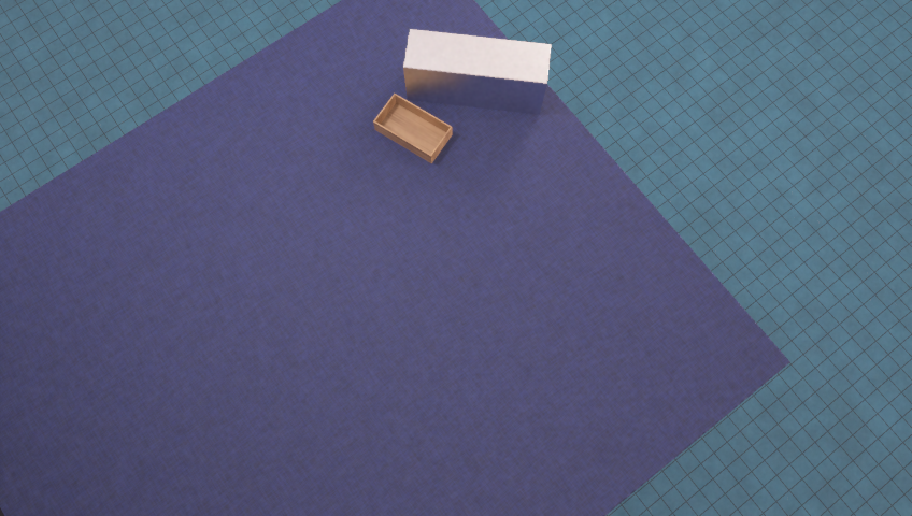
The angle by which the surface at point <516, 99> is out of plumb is 0°.
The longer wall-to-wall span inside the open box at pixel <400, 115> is 3.2 in.
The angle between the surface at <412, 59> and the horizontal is 0°.
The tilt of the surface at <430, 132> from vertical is 90°.
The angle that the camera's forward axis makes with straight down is 16°.
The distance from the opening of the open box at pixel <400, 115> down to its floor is 0.8 in.
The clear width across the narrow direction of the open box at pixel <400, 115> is 1.7 in.
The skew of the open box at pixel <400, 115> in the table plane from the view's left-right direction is 33°.
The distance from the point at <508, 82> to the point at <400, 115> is 5.8 in.
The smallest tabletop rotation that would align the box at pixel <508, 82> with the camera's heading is 84°.
